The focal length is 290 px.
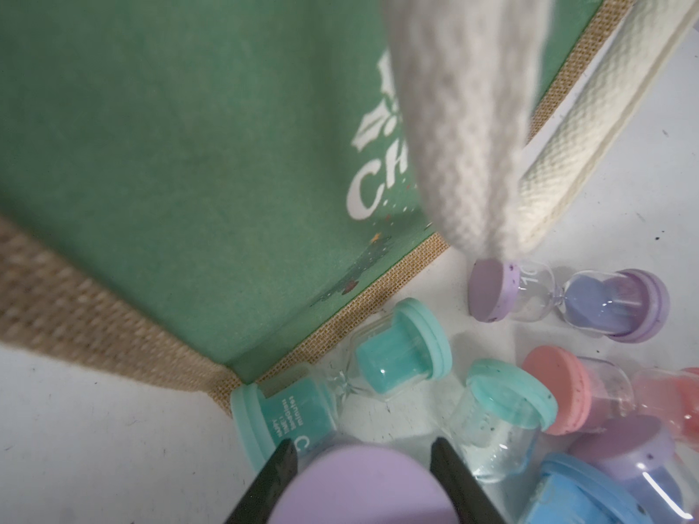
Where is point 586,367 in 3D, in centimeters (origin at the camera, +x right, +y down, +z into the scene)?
(12.5, 5.2, 15.7)

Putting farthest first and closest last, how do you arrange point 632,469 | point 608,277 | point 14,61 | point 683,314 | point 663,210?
point 663,210, point 683,314, point 608,277, point 632,469, point 14,61

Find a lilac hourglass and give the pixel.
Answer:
(359,494)

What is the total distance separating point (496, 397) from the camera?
0.477 ft

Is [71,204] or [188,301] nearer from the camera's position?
[71,204]

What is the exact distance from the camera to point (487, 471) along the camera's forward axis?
14.7 centimetres

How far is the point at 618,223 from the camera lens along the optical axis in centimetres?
25.5

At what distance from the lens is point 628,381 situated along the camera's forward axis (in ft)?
0.561

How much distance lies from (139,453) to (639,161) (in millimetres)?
459

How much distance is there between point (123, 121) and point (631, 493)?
0.215 meters

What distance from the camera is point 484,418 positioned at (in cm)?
14.9

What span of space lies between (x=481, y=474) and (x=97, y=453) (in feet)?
0.650

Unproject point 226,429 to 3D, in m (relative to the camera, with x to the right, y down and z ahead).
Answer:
(-0.068, 0.087, 0.156)

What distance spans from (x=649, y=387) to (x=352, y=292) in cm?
17.5

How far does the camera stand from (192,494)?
142mm

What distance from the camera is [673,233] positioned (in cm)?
25.8

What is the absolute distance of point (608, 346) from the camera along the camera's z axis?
7.84 inches

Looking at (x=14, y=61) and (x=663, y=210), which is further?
(x=663, y=210)
